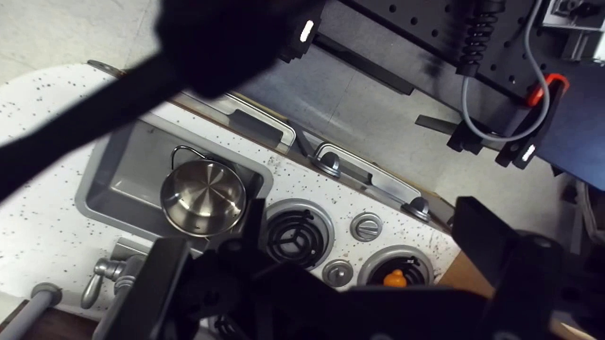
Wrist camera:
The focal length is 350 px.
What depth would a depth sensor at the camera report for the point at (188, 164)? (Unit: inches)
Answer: 21.3
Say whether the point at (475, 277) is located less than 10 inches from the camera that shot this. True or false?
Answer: false
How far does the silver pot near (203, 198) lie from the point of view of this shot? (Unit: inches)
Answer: 21.9
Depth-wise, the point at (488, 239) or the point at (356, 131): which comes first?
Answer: point at (488, 239)
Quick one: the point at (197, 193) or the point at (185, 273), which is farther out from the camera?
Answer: point at (197, 193)
